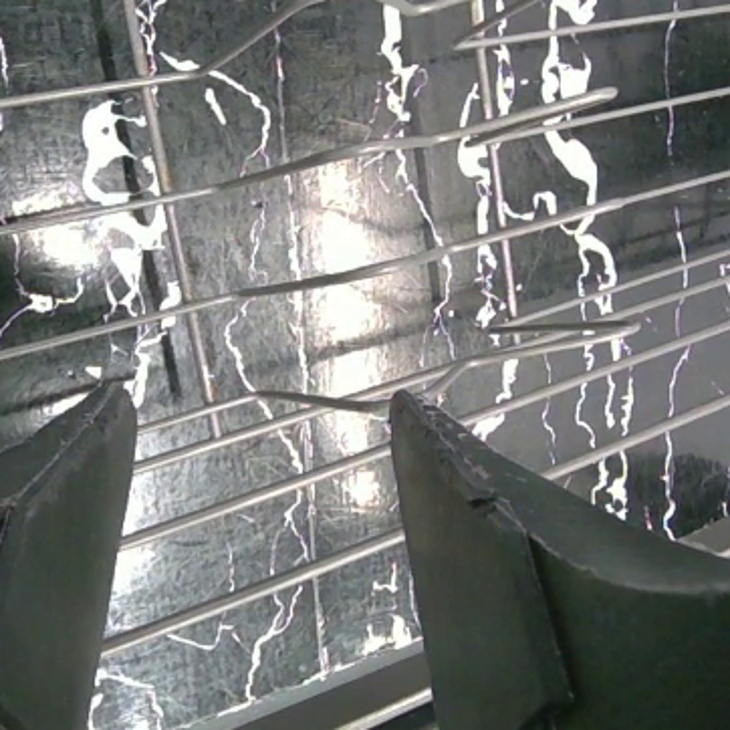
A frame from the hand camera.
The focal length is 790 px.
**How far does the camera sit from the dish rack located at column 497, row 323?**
around 29.0 centimetres

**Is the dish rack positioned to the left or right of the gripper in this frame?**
right

